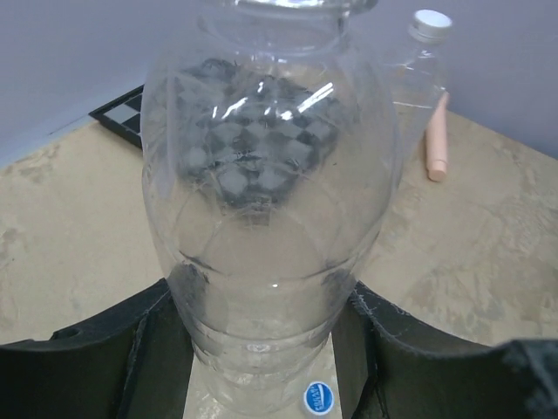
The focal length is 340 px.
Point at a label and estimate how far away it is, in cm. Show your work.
Pixel: (318, 394)
Edge pixels: (303, 398), (333, 398)
Apparent size = 333 - 303 = 30 px
Actual size ≈ 2.8 cm
Distance from the camera = focal length × actual size / apparent size = 340 × 2.8 / 30 = 31.7 cm
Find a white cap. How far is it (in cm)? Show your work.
Pixel: (431, 26)
Edge pixels: (413, 20), (446, 34)
Apparent size = √((446 - 413)² + (34 - 20)²) = 36 px
Actual size ≈ 3.6 cm
Distance from the camera = focal length × actual size / apparent size = 340 × 3.6 / 36 = 34.0 cm
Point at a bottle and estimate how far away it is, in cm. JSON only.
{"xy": [413, 65], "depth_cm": 36.7}
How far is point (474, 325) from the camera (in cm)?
39.4
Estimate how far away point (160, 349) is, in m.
0.092
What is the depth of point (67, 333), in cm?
7.3
